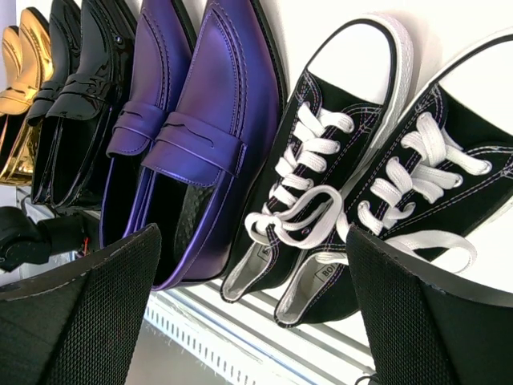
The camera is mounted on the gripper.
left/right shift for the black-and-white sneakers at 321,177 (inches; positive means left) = -2
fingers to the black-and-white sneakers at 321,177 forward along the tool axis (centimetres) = 7
